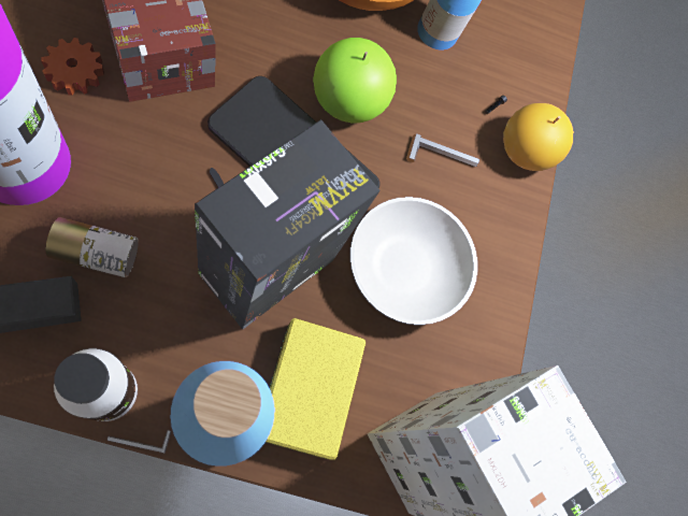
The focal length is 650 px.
The box @ column 280, row 221 appears at a camera distance of 387 millimetres.
The distance between the lens and the point at column 412, row 313 is 549 millimetres.
The camera sees the point at column 460, row 381 at a depth of 557 millimetres.
Depth comparison of the bottle @ column 221, row 413 and the sponge @ column 314, row 388: the farther is the sponge.
The actual distance between the bottle @ column 221, row 413 and the box @ column 280, row 221 is close to 134 millimetres.
